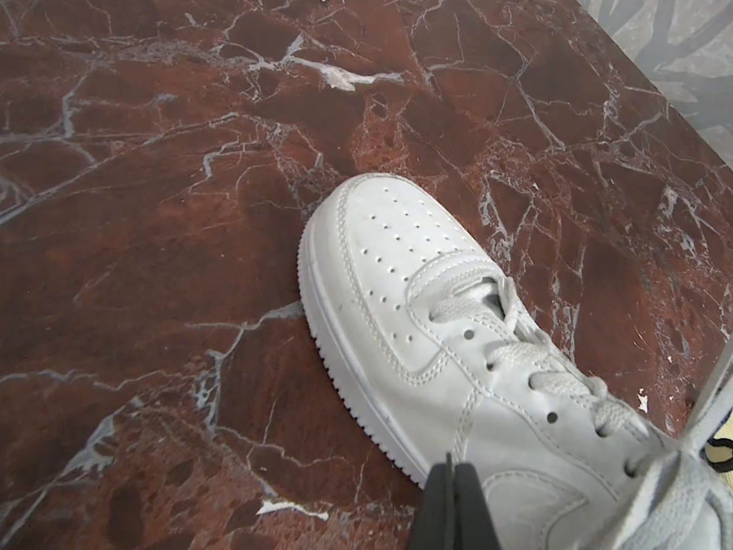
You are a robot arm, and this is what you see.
the spot at pixel (176, 127) camera range: 244 mm.
depth of the spot at pixel (578, 311): 272 mm.
the spot at pixel (240, 531) camera distance: 176 mm.
distance camera to the spot at pixel (446, 183): 287 mm.
lens-to-spot at pixel (349, 495) distance: 189 mm.
